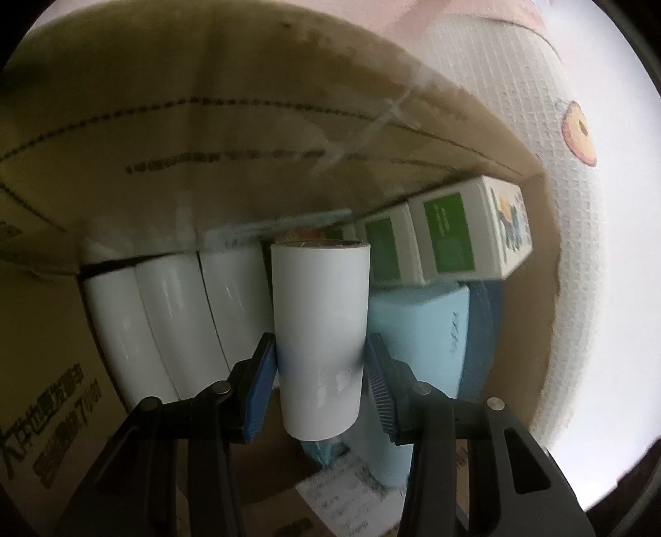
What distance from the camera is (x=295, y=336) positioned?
96mm

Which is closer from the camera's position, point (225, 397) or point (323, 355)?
point (225, 397)

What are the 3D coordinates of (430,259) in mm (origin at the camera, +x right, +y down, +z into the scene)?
(54, -8, 126)

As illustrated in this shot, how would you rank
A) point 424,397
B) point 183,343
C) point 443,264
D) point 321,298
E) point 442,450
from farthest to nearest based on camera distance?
point 183,343, point 443,264, point 321,298, point 424,397, point 442,450

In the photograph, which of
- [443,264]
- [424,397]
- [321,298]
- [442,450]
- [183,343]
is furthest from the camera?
[183,343]

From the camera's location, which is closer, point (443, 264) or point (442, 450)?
point (442, 450)

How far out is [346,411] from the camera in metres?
0.106

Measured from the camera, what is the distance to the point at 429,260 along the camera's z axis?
4.98 inches

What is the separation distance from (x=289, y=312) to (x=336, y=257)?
2.8 centimetres

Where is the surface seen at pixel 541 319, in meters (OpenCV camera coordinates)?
(0.173, 0.037, 0.149)

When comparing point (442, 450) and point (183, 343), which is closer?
point (442, 450)

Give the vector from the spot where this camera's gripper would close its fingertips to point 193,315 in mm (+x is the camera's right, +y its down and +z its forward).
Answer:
(-99, -4, 37)

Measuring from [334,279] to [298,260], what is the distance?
14 millimetres

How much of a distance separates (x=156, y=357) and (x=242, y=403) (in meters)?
0.134

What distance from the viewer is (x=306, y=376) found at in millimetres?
98

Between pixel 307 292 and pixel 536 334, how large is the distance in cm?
19.6

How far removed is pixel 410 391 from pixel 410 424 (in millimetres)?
14

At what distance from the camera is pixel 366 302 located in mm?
103

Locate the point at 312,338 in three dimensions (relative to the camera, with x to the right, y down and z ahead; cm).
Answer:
(-0.6, 2.4, 9.4)

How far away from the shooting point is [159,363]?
6.05 inches

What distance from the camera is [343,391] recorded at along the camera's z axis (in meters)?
0.102

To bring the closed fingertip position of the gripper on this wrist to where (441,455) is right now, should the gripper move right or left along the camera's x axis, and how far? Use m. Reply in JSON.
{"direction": "right", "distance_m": 0.028}

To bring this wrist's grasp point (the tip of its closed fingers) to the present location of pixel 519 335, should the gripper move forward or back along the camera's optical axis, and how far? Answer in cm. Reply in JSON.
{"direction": "forward", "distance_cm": 3.5}

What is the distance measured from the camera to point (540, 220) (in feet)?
0.452

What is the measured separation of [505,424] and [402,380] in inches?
1.57

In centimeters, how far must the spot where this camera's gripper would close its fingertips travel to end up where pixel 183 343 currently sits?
11.4

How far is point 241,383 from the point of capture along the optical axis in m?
0.078
